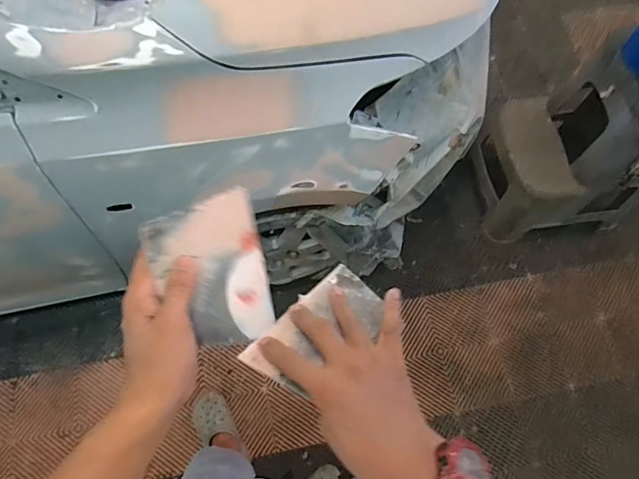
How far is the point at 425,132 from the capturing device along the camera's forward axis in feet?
3.920

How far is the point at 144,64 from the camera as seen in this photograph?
2.485 feet

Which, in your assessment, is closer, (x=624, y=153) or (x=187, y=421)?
(x=624, y=153)

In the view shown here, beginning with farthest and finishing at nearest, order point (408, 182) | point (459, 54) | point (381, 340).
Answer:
point (408, 182), point (459, 54), point (381, 340)

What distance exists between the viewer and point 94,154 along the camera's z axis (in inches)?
32.42

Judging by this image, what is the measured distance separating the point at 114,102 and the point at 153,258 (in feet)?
1.635

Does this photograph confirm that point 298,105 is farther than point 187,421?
No

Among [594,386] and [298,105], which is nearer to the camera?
[298,105]

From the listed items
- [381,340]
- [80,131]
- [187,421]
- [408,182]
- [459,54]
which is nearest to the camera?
[381,340]

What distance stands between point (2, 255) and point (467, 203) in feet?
4.676

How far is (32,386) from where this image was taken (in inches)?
58.36

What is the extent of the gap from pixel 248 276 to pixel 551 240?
5.043 feet

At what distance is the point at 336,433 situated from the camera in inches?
13.68

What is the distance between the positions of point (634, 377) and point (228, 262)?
5.315 ft

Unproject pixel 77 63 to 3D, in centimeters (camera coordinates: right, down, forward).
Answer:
(-38.6, -27.9, 73.5)

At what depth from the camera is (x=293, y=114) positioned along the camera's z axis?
2.847 feet

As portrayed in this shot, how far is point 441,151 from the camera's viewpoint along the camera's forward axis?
1260 mm

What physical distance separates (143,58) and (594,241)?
1.613 meters

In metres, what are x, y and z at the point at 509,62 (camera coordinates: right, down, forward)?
(0.859, -0.794, 2.040)

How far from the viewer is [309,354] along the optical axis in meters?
0.407

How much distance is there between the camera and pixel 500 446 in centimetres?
135.5

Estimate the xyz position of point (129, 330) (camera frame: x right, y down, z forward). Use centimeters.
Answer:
(-16.0, 7.7, 37.3)

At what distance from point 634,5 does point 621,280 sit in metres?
1.336
